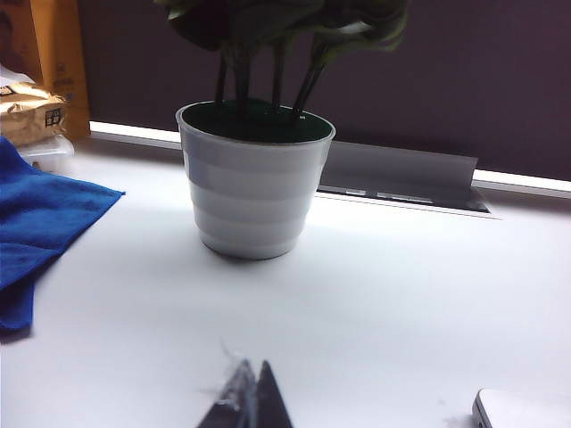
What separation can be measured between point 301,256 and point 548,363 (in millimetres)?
237

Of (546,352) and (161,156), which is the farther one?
(161,156)

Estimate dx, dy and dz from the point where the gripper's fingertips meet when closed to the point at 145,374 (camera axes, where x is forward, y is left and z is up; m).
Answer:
(0.181, 0.090, -0.070)

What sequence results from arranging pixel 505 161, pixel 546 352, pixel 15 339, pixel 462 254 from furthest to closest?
pixel 505 161, pixel 462 254, pixel 546 352, pixel 15 339

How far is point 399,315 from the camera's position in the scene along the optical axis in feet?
1.190

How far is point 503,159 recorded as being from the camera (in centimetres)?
70.0

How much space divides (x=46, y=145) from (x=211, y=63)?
0.271 metres

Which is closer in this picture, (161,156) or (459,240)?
(459,240)

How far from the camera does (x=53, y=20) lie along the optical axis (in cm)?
58.0

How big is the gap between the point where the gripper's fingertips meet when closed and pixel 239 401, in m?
0.013

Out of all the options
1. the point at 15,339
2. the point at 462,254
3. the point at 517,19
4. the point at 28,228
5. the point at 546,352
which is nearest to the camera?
the point at 15,339

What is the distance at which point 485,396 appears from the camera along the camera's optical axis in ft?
0.897

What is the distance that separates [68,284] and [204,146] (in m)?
0.167

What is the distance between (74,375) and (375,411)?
200 mm

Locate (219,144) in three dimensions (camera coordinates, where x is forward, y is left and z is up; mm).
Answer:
(346, 63, 61)

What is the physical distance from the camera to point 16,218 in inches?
16.74

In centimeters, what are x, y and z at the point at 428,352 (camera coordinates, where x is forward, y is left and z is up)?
(32.6, -10.9, -11.0)

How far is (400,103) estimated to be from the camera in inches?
26.15

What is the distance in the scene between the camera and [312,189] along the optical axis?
40.5 cm

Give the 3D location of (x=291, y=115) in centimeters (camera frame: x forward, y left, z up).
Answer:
(42.7, 0.2, 10.5)

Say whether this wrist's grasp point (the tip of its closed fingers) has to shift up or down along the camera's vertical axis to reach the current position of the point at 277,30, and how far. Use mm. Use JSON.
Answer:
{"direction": "up", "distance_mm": 177}

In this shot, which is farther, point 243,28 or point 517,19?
point 517,19

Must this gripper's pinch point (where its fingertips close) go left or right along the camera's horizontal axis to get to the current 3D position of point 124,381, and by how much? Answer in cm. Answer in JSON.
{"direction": "left", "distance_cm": 10.2}

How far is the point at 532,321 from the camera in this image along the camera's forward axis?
379 mm

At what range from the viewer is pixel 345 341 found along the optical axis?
32.6cm

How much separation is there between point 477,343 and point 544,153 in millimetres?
492

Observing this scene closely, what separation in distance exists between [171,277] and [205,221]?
0.066 metres
